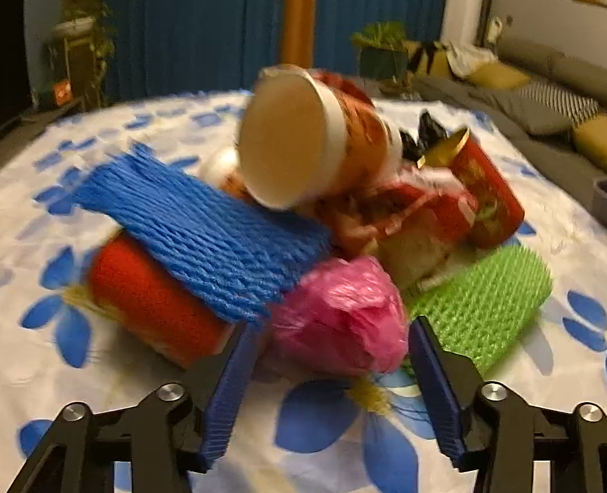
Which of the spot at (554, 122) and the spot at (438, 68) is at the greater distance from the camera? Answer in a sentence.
The spot at (438, 68) is the more distant one.
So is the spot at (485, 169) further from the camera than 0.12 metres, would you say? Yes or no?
yes
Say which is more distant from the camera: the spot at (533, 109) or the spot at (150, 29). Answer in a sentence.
It's the spot at (150, 29).
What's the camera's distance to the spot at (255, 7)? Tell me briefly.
Maybe 2.49 metres.
